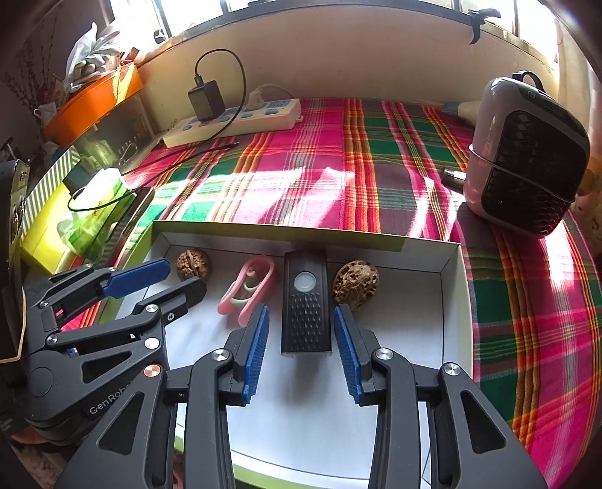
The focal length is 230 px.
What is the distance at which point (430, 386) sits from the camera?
62 millimetres

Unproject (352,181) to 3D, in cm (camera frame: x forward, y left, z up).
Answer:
(21.5, -5.2, 6.9)

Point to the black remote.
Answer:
(306, 308)

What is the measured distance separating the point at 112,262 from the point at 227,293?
0.595ft

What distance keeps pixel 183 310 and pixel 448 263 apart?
16.9 cm

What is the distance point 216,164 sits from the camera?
0.908ft

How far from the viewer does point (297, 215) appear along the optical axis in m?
0.197

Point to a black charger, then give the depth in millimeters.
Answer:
(207, 101), 299 millimeters

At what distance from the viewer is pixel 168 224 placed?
174 millimetres

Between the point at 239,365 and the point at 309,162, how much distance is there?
0.221 meters

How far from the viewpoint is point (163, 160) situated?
332 millimetres

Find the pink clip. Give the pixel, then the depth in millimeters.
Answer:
(250, 289), 146 millimeters

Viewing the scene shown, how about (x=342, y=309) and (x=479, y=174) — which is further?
(x=479, y=174)

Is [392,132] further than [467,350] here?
Yes

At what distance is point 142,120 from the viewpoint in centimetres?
38.2

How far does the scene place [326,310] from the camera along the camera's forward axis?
124 millimetres

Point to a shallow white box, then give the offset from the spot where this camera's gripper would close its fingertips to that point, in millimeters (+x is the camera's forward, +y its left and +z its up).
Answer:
(447, 301), offset (-4, -95, 5)

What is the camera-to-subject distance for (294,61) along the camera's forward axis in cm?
31.2

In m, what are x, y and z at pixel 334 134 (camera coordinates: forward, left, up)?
(0.277, -0.046, 0.156)

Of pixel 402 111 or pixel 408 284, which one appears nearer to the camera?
pixel 408 284

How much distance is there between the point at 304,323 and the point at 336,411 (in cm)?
5.7

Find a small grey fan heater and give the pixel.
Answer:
[523,154]
